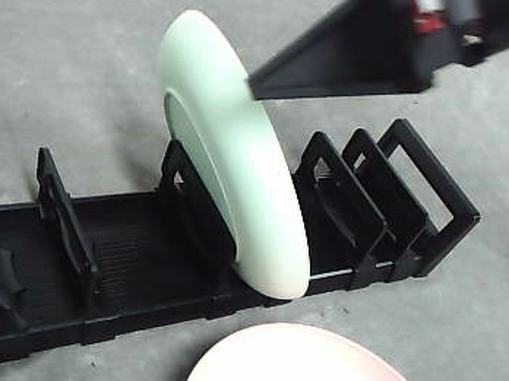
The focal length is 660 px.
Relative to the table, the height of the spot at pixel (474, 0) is 26 cm.
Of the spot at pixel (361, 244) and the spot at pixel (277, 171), the spot at pixel (277, 171) is higher.
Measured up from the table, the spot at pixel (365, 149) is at 7 cm.
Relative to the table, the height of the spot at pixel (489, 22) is 26 cm.
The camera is 38 cm above the table.
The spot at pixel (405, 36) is 25 cm above the table.
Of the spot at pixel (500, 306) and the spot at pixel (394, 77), the spot at pixel (394, 77) is higher.
